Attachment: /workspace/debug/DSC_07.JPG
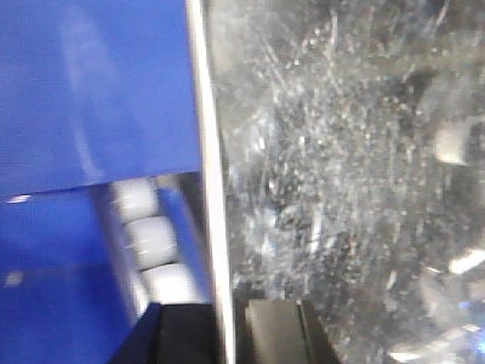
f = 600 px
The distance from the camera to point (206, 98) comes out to 15cm.
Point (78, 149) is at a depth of 31cm.
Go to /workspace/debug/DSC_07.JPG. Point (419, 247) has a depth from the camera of 18cm.
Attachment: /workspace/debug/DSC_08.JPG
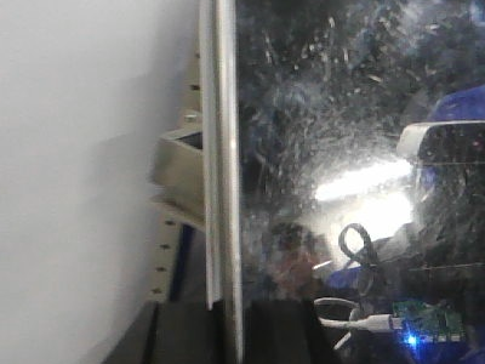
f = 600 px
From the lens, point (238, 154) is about 11cm away.
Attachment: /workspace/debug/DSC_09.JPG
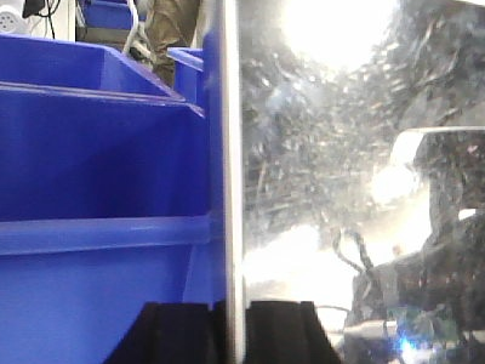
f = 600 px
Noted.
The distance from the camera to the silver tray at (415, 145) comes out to 20cm.
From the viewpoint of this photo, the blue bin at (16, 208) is 64cm away.
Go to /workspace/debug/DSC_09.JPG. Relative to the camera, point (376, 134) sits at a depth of 20cm.
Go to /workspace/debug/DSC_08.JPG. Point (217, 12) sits 11cm from the camera.
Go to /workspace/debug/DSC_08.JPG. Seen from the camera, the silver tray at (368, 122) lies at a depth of 20cm.
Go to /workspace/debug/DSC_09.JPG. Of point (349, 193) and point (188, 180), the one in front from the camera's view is point (349, 193).
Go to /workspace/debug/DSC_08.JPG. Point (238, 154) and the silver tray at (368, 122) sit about 9cm from each other.
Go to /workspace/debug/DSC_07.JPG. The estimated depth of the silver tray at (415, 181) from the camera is 18cm.
